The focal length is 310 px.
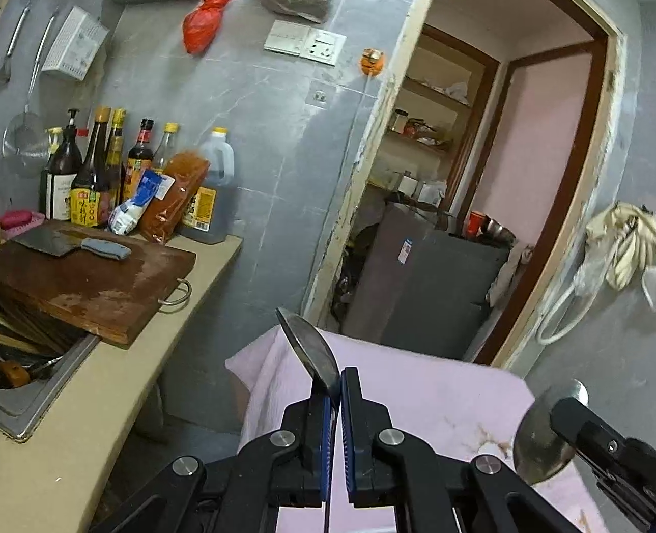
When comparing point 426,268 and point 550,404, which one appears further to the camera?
point 426,268

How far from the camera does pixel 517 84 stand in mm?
1423

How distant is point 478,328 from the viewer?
52.36 inches

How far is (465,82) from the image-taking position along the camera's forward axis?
5.793 feet

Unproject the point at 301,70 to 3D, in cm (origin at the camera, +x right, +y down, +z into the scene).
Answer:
(-6.1, -44.7, 61.0)

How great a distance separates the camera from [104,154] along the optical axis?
501 millimetres

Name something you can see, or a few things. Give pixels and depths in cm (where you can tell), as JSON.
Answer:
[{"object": "counter", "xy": [59, 425]}, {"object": "wooden cutting board", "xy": [84, 283], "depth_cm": 33.6}, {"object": "doorway", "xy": [492, 196], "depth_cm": 157.4}, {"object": "pink-clothed table", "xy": [441, 410], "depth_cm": 38.7}, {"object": "metal spoon", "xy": [311, 349], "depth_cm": 11.2}]

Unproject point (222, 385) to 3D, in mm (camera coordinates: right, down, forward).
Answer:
(-339, 373, 909)

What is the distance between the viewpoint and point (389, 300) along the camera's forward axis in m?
1.314

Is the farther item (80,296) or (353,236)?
(353,236)

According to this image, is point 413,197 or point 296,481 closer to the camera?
point 296,481

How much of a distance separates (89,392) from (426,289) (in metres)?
1.186

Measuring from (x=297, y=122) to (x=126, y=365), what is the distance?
1.947 feet

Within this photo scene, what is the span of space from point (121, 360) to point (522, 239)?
1491 millimetres

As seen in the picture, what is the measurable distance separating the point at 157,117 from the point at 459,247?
3.683ft

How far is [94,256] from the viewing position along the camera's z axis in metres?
0.403

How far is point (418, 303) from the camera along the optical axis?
1244mm

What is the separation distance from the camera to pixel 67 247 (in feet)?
1.276
